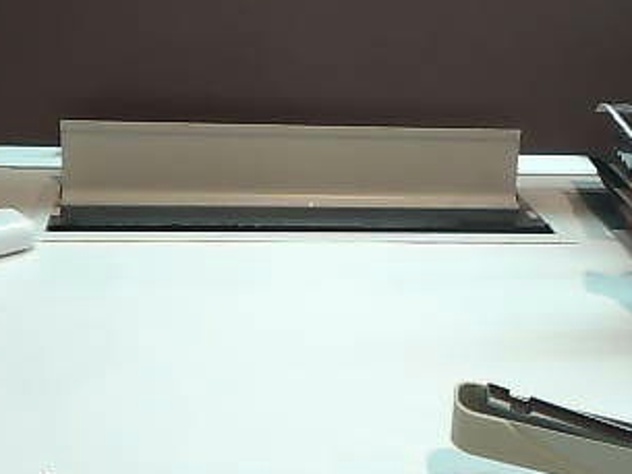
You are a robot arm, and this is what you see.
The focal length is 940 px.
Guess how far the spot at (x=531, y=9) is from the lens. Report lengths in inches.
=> 29.9 in
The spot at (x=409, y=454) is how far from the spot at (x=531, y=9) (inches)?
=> 17.7 in
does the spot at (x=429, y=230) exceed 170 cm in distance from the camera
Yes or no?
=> No
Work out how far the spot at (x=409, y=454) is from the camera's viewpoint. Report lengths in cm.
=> 43.8 cm
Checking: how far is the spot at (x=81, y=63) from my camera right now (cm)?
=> 73.2 cm
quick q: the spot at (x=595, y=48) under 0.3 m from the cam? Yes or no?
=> No
